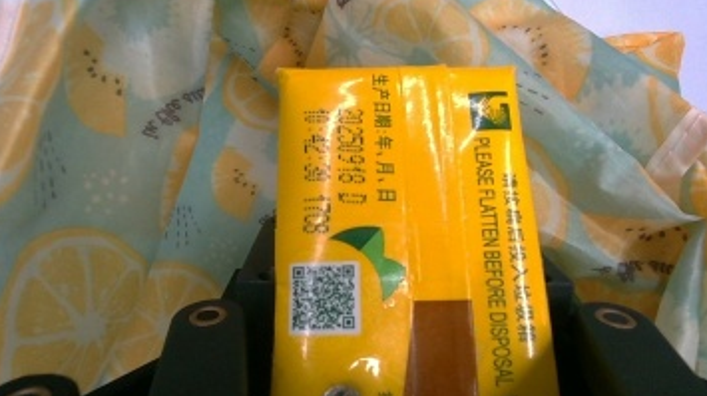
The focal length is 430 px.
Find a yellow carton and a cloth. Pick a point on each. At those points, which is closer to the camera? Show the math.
Yellow carton: at (415, 361), depth: about 6.4 cm
Cloth: at (102, 140), depth: about 10.7 cm
Comparison: 6.4 < 10.7
Answer: yellow carton
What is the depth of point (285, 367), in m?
0.065
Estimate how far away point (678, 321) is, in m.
0.097
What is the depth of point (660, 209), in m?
0.105
